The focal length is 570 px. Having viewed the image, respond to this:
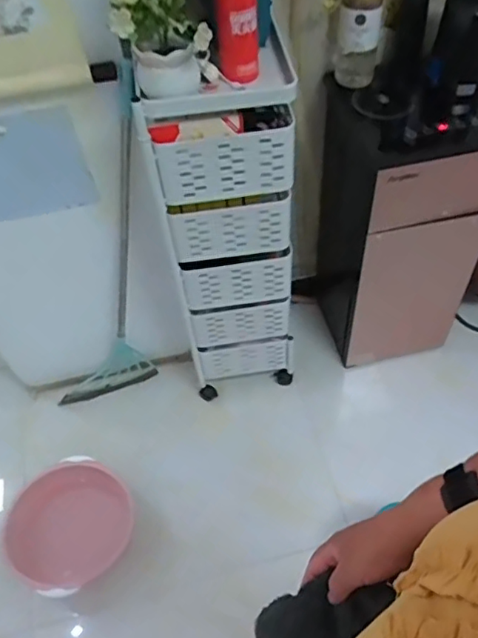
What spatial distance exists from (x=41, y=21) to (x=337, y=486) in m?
1.234

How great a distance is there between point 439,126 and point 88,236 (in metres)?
0.827

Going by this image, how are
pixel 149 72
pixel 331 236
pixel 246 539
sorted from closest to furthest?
1. pixel 149 72
2. pixel 246 539
3. pixel 331 236

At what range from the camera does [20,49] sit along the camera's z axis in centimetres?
105.6

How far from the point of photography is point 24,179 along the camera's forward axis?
124.9 cm

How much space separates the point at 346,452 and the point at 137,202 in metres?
0.877

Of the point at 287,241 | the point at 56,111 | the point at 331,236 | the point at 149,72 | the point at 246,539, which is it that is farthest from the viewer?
the point at 331,236

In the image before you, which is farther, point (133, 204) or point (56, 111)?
point (133, 204)

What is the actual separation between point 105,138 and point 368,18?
0.618 metres

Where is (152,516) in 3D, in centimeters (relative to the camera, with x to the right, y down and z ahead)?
(-22.9, 52.2, 146.0)

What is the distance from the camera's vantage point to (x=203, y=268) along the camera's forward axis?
1331 millimetres

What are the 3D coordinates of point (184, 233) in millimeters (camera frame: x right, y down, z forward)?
(-113, -178, 1249)

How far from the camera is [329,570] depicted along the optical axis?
54.4 centimetres

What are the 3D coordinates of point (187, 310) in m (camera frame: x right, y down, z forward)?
(-0.127, -0.016, 1.446)

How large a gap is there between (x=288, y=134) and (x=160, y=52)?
0.271 meters

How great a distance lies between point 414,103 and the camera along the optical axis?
4.556 feet

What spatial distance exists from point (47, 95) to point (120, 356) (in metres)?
0.787

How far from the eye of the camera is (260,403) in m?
1.726

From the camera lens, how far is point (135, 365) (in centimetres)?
178.9

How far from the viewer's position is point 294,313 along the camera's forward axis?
6.101 ft

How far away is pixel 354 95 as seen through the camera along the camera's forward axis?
133.6 cm

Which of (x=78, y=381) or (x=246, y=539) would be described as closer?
(x=246, y=539)
